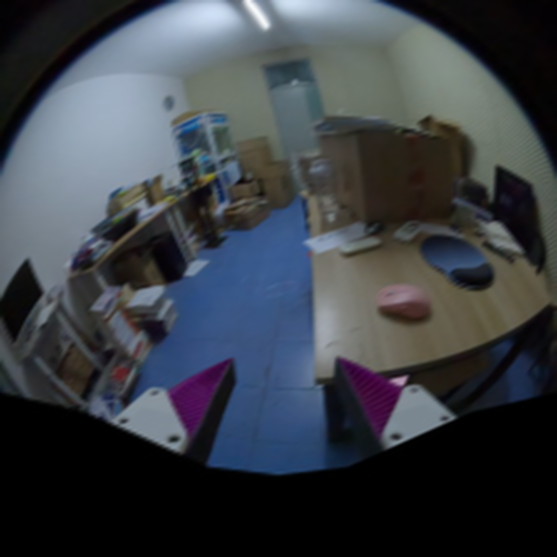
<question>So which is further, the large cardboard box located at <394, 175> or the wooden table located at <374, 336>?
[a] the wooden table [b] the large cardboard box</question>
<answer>b</answer>
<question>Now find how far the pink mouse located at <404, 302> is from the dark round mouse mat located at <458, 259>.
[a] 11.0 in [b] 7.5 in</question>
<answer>a</answer>
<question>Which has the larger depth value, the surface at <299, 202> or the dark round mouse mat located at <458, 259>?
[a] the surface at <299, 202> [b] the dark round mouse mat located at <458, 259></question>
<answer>a</answer>
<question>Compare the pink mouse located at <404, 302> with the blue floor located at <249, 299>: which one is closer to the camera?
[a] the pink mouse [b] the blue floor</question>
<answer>a</answer>
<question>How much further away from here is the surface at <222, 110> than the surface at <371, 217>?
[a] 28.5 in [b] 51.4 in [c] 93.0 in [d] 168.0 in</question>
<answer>c</answer>
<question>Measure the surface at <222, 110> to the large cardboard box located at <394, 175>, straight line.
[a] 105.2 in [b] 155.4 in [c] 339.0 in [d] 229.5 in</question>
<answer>b</answer>
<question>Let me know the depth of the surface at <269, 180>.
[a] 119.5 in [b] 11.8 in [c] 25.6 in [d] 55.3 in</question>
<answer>a</answer>
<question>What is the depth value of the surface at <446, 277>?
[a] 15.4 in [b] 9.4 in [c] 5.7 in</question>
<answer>a</answer>
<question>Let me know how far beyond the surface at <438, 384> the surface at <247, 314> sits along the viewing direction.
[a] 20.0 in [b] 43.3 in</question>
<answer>b</answer>
